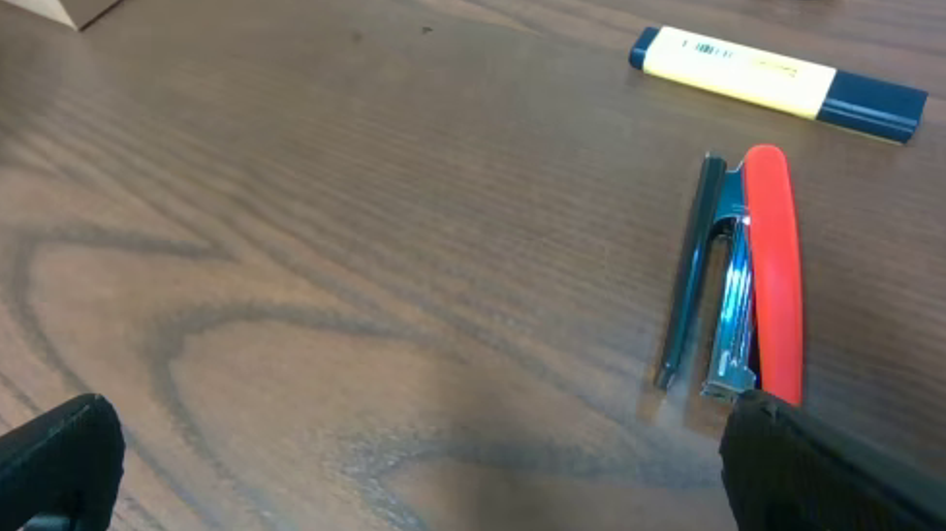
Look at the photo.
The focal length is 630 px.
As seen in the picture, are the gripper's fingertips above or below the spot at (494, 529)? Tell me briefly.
The gripper's fingertips appear above the spot at (494, 529) in the picture.

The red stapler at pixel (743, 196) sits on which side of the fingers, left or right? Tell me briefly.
The red stapler? right.

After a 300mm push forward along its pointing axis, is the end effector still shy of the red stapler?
no

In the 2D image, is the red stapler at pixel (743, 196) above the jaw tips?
Yes.

